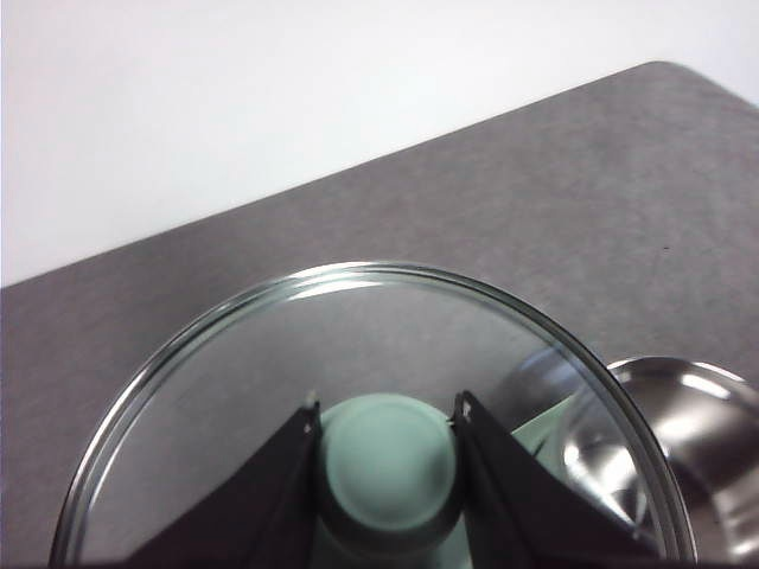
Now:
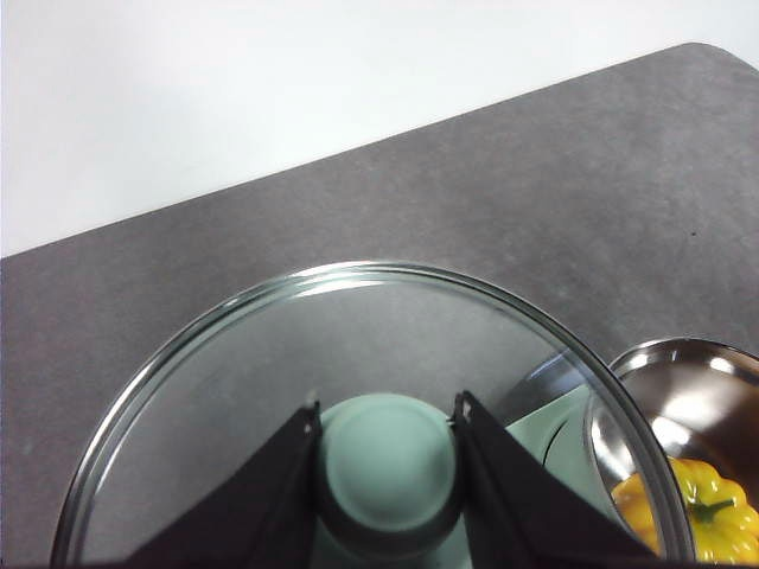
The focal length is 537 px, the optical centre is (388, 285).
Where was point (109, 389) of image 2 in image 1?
[80, 430]
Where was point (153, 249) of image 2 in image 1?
[125, 284]
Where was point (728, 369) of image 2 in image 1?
[700, 384]
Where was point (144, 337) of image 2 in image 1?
[115, 374]
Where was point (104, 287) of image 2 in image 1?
[75, 325]
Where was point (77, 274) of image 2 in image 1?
[47, 313]
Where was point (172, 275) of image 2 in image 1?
[144, 310]
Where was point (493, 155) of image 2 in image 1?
[466, 178]
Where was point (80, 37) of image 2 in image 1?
[43, 77]
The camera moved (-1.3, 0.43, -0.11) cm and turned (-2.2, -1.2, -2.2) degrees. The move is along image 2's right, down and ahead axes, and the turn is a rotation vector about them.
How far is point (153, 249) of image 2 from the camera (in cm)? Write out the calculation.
In image 1: (125, 284)
Lens distortion: small
Without the rotation = (125, 284) rotated by (2.2, 1.2, 2.2) degrees = (139, 254)
Parallax in x = 139 - 153 = -14 px
Pixels from centre = 139 - 388 = -249 px
Depth = (focal length * move right - pixels from centre * move ahead) / parallax = (537 * (-1.3) - (-249) * (-0.11)) / (-14) = (-698.1 - 27.39) / (-14) = -725.49 / (-14) = 51.8 cm
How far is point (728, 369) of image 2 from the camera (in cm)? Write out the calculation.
In image 1: (700, 384)
Lens distortion: small
Without the rotation = (700, 384) rotated by (2.2, 1.2, 2.2) degrees = (709, 376)
Parallax in x = 709 - 728 = -19 px
Pixels from centre = 709 - 388 = 321 px
Depth = (focal length * move right - pixels from centre * move ahead) / parallax = (537 * (-1.3) - 321 * (-0.11)) / (-19) = (-698.1 - (-35.31)) / (-19) = -662.79 / (-19) = 34.9 cm
